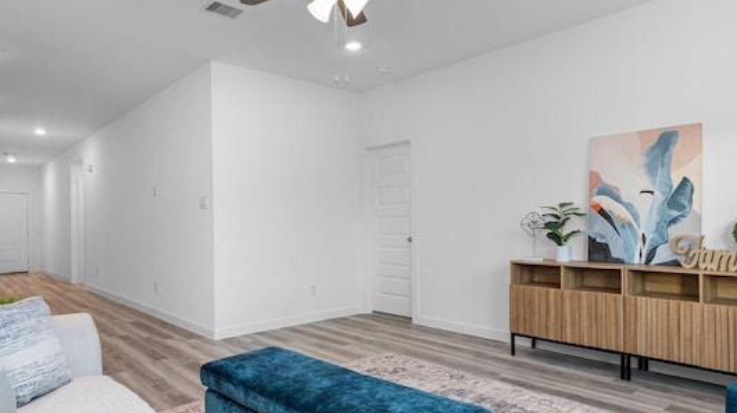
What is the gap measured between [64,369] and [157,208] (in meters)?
4.29

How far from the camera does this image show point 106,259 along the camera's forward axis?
305 inches

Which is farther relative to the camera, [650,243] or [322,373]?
[650,243]

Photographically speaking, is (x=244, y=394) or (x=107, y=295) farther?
(x=107, y=295)

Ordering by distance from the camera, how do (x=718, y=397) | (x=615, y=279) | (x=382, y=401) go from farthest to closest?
(x=615, y=279), (x=718, y=397), (x=382, y=401)

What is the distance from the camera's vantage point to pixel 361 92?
6386 millimetres

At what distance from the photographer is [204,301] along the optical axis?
510 cm

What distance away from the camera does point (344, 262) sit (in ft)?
20.4

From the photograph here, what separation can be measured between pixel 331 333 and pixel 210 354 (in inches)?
52.1

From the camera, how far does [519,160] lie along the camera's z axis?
15.4 ft

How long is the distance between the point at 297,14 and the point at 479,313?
3.30 meters

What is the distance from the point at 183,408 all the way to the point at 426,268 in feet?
10.3

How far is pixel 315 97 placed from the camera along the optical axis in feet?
19.6

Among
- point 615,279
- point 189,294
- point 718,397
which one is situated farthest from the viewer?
point 189,294

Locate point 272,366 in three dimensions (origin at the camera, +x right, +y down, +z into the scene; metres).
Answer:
(-0.45, 0.76, 2.29)

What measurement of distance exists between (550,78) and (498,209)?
4.29 ft

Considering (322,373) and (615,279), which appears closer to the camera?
(322,373)

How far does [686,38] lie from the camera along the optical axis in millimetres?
3690

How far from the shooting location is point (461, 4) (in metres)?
3.86

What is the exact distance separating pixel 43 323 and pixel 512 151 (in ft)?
13.1

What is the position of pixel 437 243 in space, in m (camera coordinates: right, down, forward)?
(0.77, 0.41, 5.41)

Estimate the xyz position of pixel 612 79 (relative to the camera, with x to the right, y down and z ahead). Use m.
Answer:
(2.03, -1.05, 4.08)

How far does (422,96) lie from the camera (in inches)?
221
